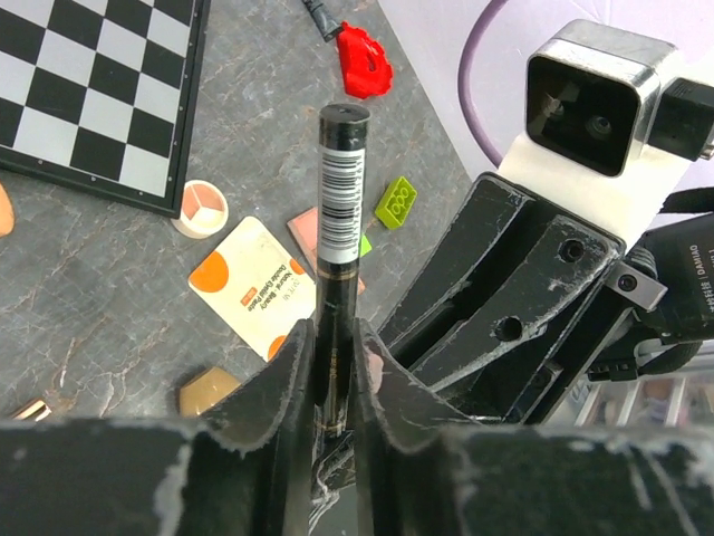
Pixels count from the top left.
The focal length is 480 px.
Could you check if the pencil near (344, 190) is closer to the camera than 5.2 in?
Yes
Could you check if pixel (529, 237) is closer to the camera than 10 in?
Yes
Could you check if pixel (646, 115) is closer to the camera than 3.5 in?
No
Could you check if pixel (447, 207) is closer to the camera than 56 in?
Yes
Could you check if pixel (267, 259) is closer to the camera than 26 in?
Yes
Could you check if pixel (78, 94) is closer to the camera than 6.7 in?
No
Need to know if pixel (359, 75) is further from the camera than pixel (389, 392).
Yes
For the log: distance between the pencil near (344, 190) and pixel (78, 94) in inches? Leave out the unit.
13.9
